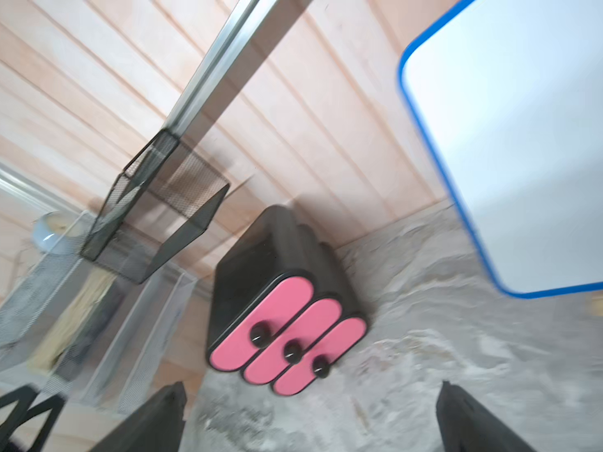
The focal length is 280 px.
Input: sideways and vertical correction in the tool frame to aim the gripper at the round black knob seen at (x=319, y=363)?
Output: 0.7 cm right / 25.8 cm down
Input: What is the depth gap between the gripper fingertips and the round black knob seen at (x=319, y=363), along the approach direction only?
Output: 24.1 cm
